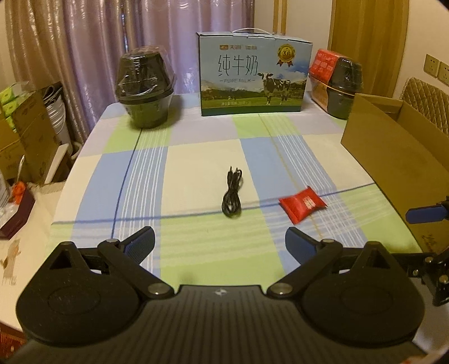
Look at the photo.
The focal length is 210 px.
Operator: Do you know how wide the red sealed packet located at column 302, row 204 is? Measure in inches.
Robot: About 1.4 in, judging by the image.
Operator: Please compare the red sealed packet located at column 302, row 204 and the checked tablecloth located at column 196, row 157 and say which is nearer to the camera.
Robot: I'd say the red sealed packet.
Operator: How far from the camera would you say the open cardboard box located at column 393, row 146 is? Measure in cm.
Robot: Its depth is about 26.8 cm.
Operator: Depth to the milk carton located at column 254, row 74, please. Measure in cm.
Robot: 42.5 cm or so.
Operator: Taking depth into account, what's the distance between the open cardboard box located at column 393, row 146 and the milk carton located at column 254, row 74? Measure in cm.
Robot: I get 32.3 cm.
